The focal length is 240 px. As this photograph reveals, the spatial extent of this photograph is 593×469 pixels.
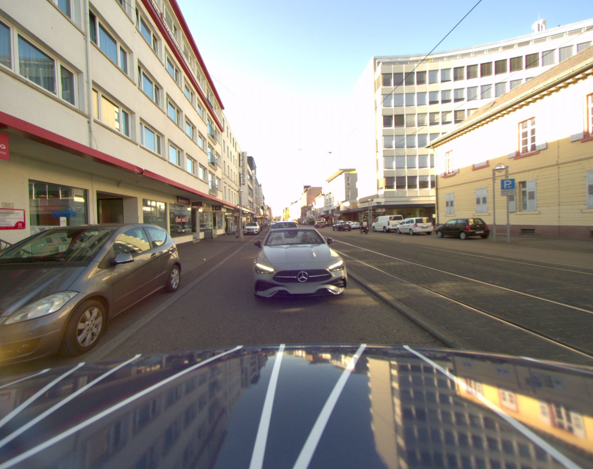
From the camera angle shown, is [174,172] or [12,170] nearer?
[12,170]

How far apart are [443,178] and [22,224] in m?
29.0

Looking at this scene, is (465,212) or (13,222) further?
(465,212)

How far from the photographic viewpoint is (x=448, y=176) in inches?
936

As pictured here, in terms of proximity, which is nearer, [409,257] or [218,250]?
[409,257]

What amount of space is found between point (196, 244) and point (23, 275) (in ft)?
51.7

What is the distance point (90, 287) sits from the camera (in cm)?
300

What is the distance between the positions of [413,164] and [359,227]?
12.8m

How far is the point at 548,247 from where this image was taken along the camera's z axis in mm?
12652

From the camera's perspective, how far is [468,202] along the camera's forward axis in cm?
2160

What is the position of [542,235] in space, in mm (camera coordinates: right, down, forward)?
(15269, -8, 15922)

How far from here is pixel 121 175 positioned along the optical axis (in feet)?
25.5

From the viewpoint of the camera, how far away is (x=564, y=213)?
14.8 metres

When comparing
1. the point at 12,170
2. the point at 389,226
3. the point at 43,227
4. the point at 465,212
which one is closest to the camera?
the point at 12,170

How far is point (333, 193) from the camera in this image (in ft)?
232

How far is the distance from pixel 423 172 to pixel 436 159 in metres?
13.7

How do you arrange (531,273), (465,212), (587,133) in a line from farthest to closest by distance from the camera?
(465,212) → (587,133) → (531,273)

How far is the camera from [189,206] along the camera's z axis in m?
17.2

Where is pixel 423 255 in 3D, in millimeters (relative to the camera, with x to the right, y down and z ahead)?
(5327, 848, 10579)

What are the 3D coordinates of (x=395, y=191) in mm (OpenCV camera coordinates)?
(15224, -6736, 38011)

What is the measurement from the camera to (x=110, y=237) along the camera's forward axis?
12.4 ft

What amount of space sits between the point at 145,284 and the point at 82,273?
1133 mm

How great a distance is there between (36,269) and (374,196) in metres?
42.1
